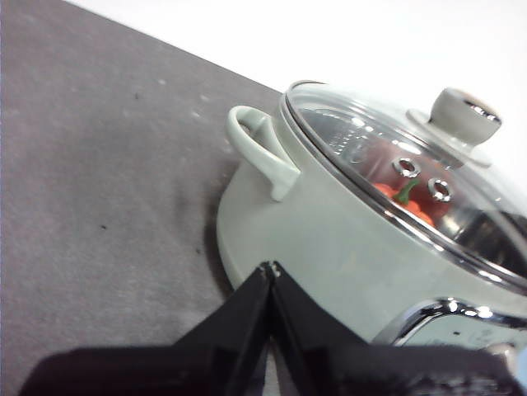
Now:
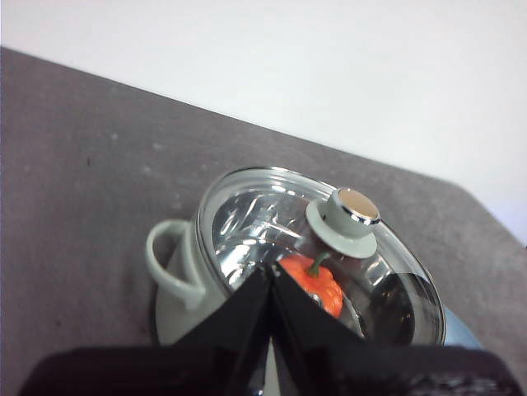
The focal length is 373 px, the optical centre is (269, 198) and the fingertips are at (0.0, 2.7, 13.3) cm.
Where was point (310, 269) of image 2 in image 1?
[399, 196]
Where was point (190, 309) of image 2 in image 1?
[278, 197]
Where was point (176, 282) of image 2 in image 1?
[266, 152]
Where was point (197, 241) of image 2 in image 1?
[287, 123]
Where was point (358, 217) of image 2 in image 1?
[482, 109]
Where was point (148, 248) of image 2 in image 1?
[231, 118]
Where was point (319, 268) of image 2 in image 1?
[408, 196]
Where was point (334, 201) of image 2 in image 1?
[450, 95]
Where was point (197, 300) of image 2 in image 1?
[288, 184]
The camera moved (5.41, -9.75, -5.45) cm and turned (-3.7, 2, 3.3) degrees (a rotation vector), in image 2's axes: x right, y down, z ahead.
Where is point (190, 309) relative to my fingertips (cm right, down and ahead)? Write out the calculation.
Match in image 1: (278, 197)
Lens distortion: small
Without the rotation = (278, 197) rotated by (3.7, -2, -3.3) degrees = (264, 173)
Disparity in y = 173 - 309 = -136 px
Pixels from centre = 173 - 198 = -25 px
Depth = (focal length · move down - pixels from centre · move ahead) / disparity = (373 · (-9.75) - (-25) · (-5.45)) / (-136) = (-3636.75 - 136.25) / (-136) = -3773 / (-136) = 27.7 cm
Right of the camera = (x - centre x) · depth / focal length = (190 - 269) · 27.7 / 373 = -5.9 cm
Down from the camera = (y - centre y) · depth / focal length = (309 - 198) · 27.7 / 373 = 8.2 cm
Offset = (right, down, depth) - fingertips = (-5.9, 8.2, 27.7) - (0.0, 2.7, 13.3) = (-5.9, 5.5, 14.4) cm
If I closed now, would that point be between the fingertips? no
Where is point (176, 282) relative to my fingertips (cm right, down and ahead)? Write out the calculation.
Match in image 1: (266, 152)
Lens distortion: small
Without the rotation = (266, 152) rotated by (3.7, -2, -3.3) degrees = (250, 128)
Disparity in y = 128 - 282 = -154 px
Pixels from centre = 128 - 198 = -70 px
Depth = (focal length · move down - pixels from centre · move ahead) / disparity = (373 · (-9.75) - (-70) · (-5.45)) / (-154) = (-3636.75 - 381.5) / (-154) = -4018.25 / (-154) = 26.1 cm
Right of the camera = (x - centre x) · depth / focal length = (176 - 269) · 26.1 / 373 = -6.5 cm
Down from the camera = (y - centre y) · depth / focal length = (282 - 198) · 26.1 / 373 = 5.9 cm
Offset = (right, down, depth) - fingertips = (-6.5, 5.9, 26.1) - (0.0, 2.7, 13.3) = (-6.5, 3.2, 12.8) cm
If I closed now, would that point be between the fingertips? no
